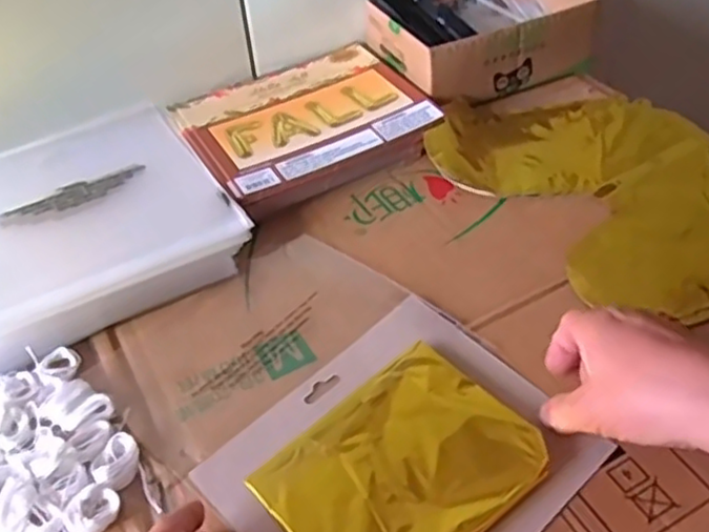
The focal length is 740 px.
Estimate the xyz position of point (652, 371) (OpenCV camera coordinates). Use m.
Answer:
(0.145, 0.051, 0.366)

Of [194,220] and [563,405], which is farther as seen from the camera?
[194,220]

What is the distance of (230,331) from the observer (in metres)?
0.517

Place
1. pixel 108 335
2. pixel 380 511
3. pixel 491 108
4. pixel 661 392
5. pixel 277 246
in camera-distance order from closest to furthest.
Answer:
pixel 661 392 → pixel 380 511 → pixel 108 335 → pixel 277 246 → pixel 491 108

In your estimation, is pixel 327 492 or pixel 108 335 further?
pixel 108 335

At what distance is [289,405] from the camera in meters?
0.469

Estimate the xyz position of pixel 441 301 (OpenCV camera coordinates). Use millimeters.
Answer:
(61, 25, 522)

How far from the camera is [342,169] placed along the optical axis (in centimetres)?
61.5

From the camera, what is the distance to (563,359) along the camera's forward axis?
0.465 m

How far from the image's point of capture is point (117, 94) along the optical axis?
2.398ft

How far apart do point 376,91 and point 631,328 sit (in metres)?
0.369

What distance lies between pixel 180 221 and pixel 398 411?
0.228m

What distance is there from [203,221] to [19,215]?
0.519 feet

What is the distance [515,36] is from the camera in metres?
0.668

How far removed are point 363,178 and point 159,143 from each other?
18.1 cm

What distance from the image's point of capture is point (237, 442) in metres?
0.451

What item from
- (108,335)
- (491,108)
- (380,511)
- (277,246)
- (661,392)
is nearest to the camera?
(661,392)

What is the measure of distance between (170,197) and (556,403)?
0.331m

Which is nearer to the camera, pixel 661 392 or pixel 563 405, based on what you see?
pixel 661 392

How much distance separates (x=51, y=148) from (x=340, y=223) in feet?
0.881

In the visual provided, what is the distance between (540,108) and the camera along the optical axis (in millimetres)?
685

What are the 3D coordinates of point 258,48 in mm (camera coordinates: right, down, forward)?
(-92, -209, 714)

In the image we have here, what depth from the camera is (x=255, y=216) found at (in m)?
0.579
